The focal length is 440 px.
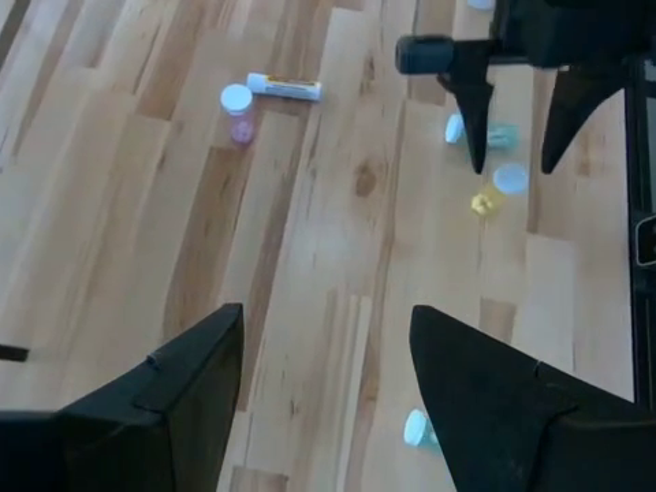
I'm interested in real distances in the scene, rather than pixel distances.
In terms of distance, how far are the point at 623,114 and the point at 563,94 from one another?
0.230m

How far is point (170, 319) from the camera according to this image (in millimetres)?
369

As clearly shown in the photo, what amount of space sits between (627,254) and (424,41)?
0.289 metres

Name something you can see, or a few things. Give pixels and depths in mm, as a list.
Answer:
- white vial (284, 89): 434 mm
- small pink bottle (238, 112): 371 mm

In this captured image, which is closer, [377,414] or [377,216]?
[377,414]

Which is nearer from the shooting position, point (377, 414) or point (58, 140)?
point (377, 414)

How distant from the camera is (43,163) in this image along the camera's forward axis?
40.1cm

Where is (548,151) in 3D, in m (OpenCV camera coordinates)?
(0.152, -0.066, 0.316)

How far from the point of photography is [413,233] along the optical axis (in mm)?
413

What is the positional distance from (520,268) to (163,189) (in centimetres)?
33.5

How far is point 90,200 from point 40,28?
214mm

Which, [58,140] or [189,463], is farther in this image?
[58,140]

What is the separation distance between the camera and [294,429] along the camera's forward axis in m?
0.353

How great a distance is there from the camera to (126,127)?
0.420m

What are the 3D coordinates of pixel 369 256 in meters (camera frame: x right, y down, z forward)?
(0.036, 0.009, 0.403)

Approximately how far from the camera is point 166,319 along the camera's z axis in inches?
14.52

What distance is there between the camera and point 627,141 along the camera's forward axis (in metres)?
0.462

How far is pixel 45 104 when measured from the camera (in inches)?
16.52
